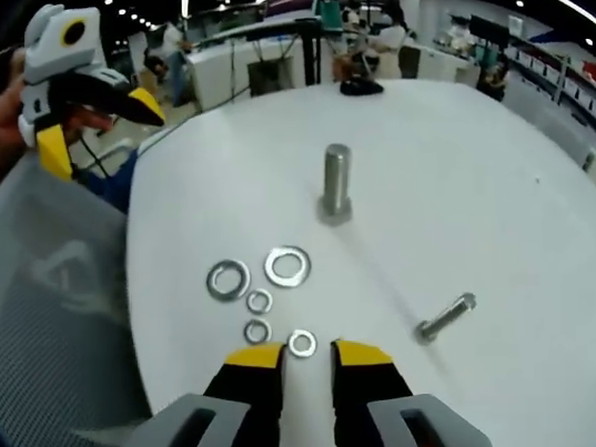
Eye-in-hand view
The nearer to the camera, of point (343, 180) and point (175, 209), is point (343, 180).
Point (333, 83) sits 50.4 cm from the camera.
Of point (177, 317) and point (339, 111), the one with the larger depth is point (339, 111).
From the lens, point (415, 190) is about 22.8 cm away.
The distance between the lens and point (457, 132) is 33.5 cm.
